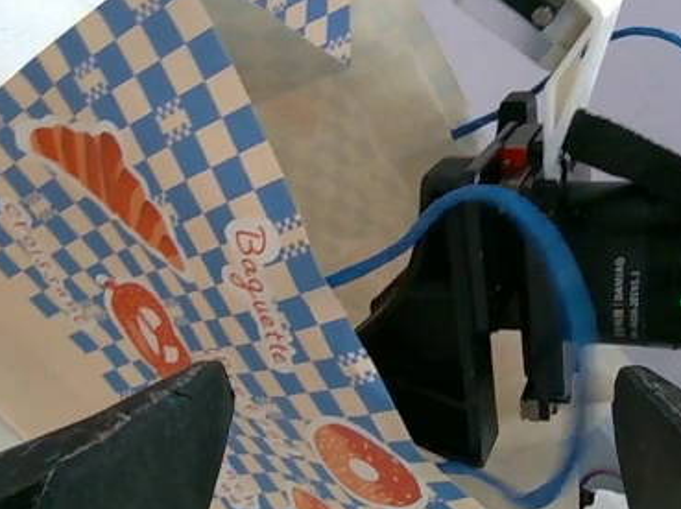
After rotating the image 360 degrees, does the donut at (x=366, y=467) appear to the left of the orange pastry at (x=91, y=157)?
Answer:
No
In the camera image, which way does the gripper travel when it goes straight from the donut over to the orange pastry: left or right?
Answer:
Left
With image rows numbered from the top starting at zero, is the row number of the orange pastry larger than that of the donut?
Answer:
No
